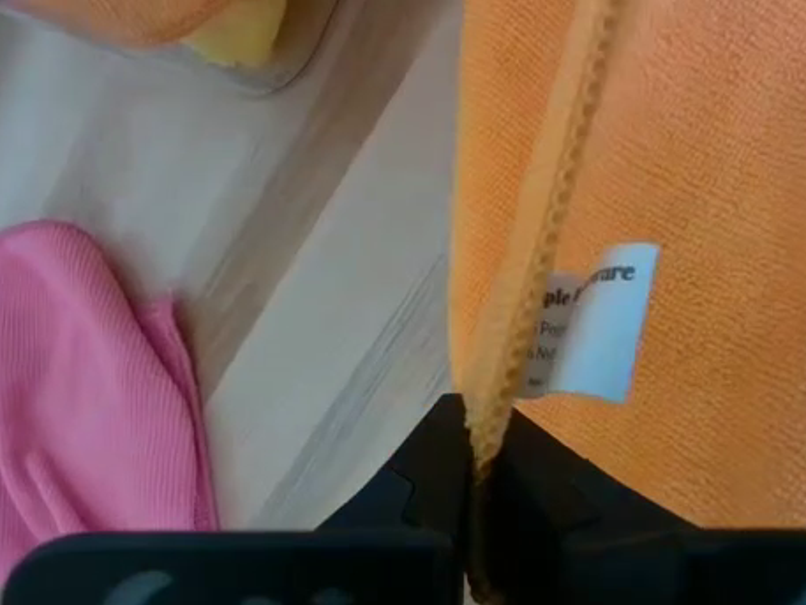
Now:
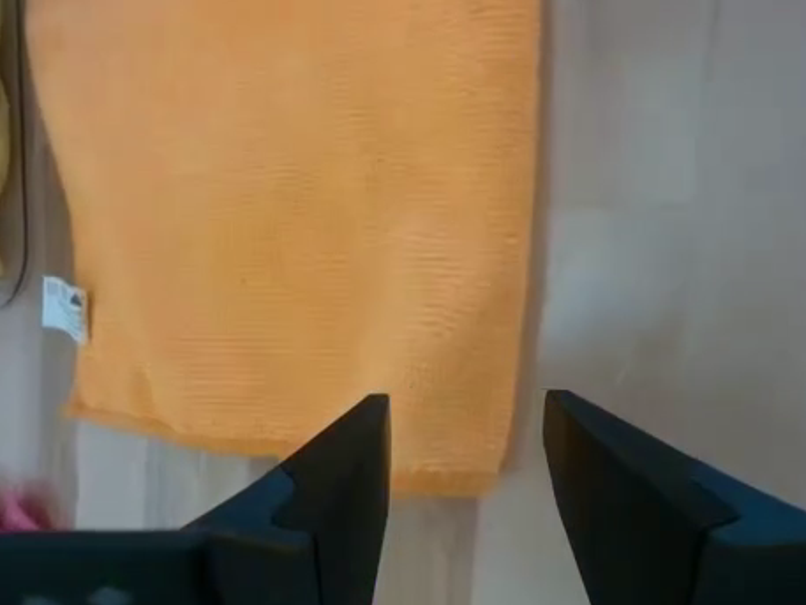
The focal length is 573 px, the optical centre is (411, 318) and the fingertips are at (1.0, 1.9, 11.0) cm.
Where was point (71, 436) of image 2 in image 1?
[266, 280]
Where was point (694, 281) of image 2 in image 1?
out of view
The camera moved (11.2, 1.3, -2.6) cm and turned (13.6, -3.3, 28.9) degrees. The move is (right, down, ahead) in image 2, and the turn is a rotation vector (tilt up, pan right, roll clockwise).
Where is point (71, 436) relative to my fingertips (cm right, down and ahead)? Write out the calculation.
Same point in image 1: (266, 280)
Lens distortion: small
Without the rotation = (266, 280) rotated by (-13.6, 3.3, -28.9) degrees = (330, 479)
Disparity in x = 330 - 71 = 259 px
Pixels from centre = 330 - 411 = -81 px
Depth = (focal length * move right - pixels from centre * move ahead) / disparity = (573 * 11.2 - (-81) * (-2.6)) / 259 = (6417.6 - 210.6) / 259 = 6207 / 259 = 24.0 cm
Right of the camera ~ -14.4 cm
Down from the camera ~ 5.0 cm
Offset = (right, down, depth) - fingertips = (-14.4, 5.0, 24.0) - (1.0, 1.9, 11.0) = (-15.4, 3.1, 13.0) cm
If I closed now, would that point be between the fingertips? no
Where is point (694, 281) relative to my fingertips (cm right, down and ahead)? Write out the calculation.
Same point in image 1: out of view, so can't triangulate
Estimated depth ~ 11.9 cm
Right of the camera = (x - centre x) * depth / focal length = (694 - 411) * 11.9 / 573 = 5.9 cm
Down from the camera = (y - centre y) * depth / focal length = (281 - 318) * 11.9 / 573 = -0.8 cm
Offset = (right, down, depth) - fingertips = (5.9, -0.8, 11.9) - (1.0, 1.9, 11.0) = (4.9, -2.7, 0.9) cm
If I closed now, would that point be between the fingertips? no
